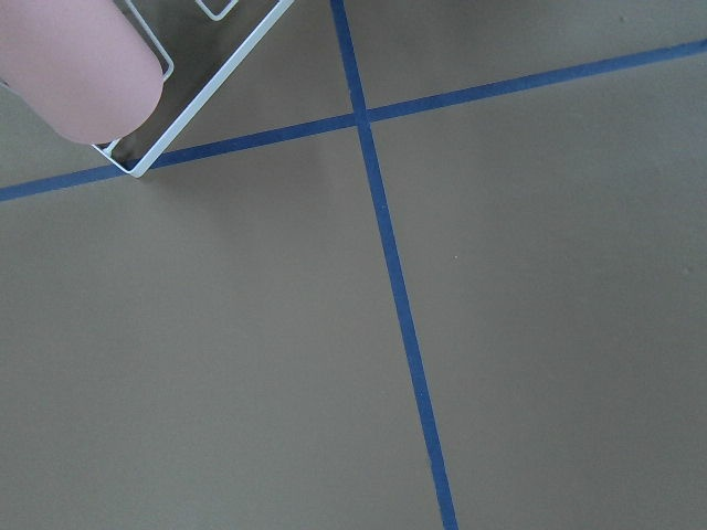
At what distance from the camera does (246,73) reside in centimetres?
38.0

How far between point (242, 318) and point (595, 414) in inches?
10.28

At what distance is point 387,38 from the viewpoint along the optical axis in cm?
38.0

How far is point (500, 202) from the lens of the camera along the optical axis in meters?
0.373

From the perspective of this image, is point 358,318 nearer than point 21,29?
No

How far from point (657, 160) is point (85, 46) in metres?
0.378

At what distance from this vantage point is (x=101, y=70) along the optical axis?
0.912ft

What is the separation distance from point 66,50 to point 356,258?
21.2 centimetres

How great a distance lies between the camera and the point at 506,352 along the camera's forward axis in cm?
36.8

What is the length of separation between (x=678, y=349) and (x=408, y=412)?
0.199 metres

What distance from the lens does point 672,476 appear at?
0.362 meters

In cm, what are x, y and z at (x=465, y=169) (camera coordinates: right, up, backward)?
(8.1, 7.2, -37.4)

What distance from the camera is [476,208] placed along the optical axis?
1.224 feet

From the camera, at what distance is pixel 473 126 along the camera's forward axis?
1.234ft

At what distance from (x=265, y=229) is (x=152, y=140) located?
0.342 feet

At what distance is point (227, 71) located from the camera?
0.374 m

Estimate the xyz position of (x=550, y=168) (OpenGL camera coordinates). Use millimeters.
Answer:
(143, 73, -374)

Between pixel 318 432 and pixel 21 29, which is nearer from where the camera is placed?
pixel 21 29

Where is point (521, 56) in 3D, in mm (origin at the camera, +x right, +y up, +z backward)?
(124, 156, -378)

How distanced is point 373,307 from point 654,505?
242 mm

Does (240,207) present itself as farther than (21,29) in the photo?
Yes
